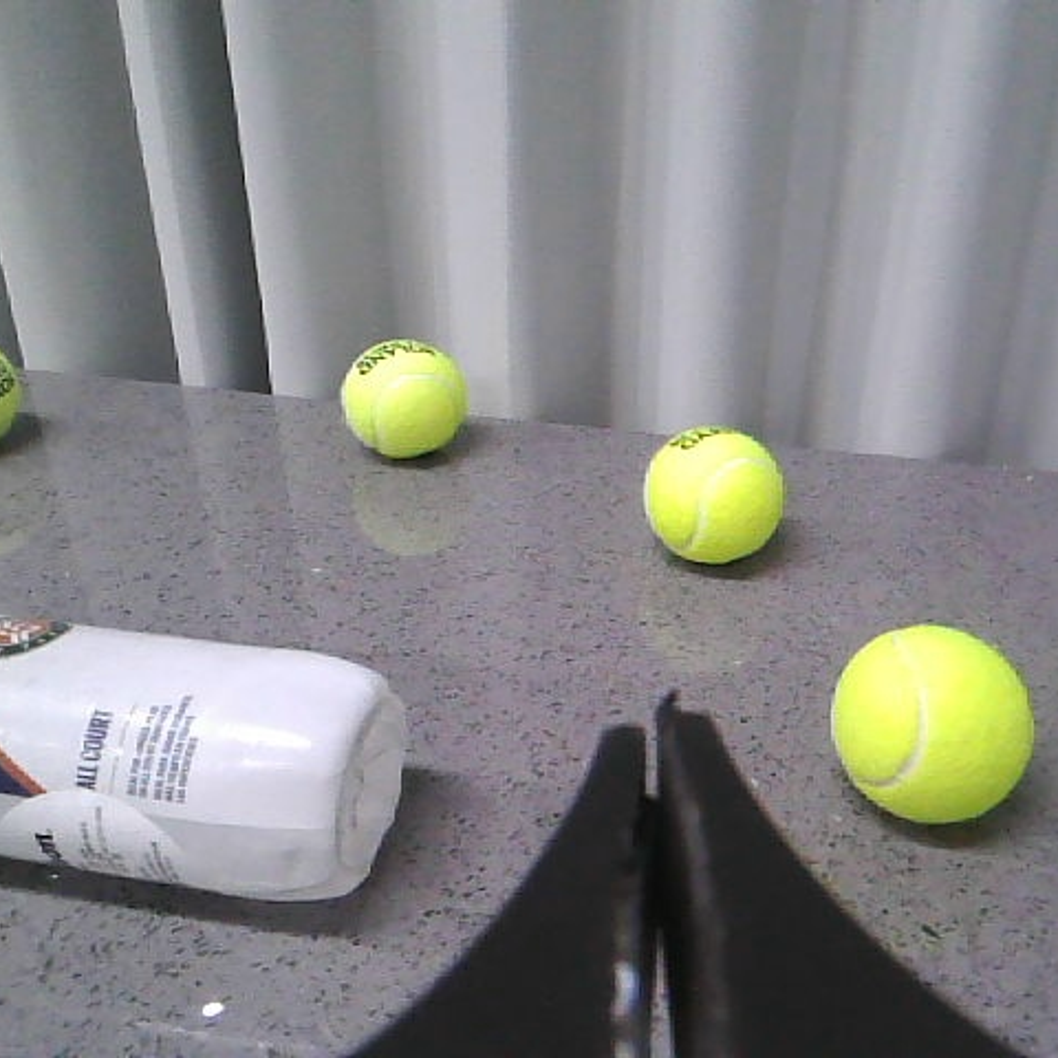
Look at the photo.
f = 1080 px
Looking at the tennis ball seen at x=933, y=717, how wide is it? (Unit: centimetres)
about 6.6 cm
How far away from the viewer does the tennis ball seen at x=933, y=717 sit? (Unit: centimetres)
about 35.0 cm
